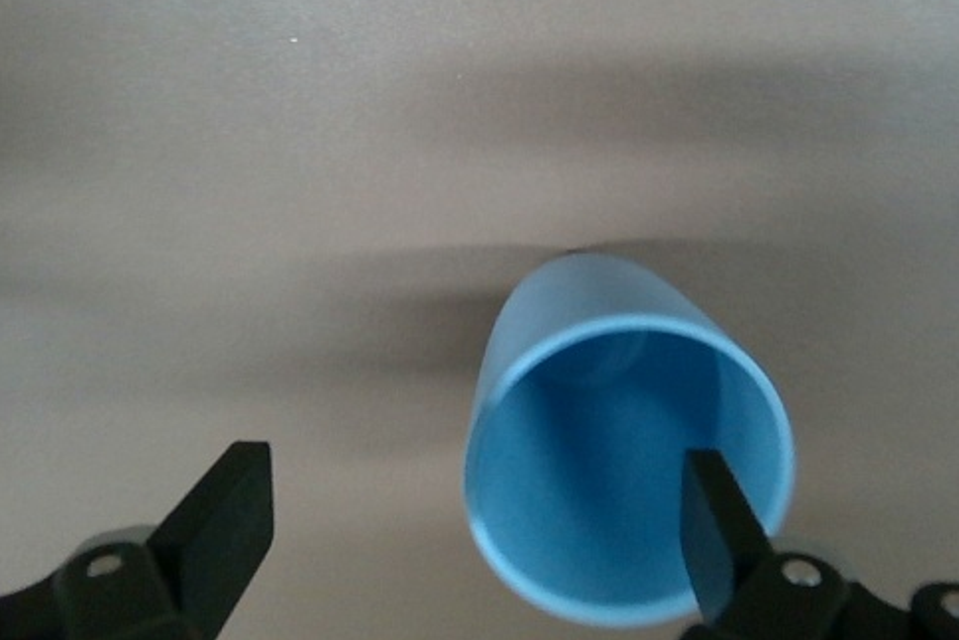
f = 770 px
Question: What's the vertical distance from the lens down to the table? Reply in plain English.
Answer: The camera is 10.6 inches above the table.

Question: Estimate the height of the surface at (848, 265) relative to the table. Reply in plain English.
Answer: Relative to the table, the height of the surface at (848, 265) is 0.0 inches.

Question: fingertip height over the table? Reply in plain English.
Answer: The tool tip's height over the table is 4.8 inches.

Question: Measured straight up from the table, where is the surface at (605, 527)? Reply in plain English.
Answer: Measured up from the table, the surface at (605, 527) is at 3.3 inches.

